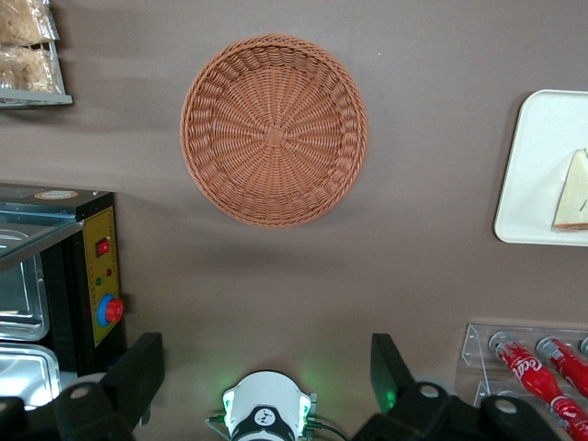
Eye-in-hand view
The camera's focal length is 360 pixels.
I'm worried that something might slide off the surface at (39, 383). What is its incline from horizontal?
1°
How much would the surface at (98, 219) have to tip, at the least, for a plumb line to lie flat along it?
0°
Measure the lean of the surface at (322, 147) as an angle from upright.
89°
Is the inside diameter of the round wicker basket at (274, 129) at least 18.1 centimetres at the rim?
yes
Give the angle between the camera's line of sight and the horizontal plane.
73°
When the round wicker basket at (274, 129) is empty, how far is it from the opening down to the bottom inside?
4.4 centimetres
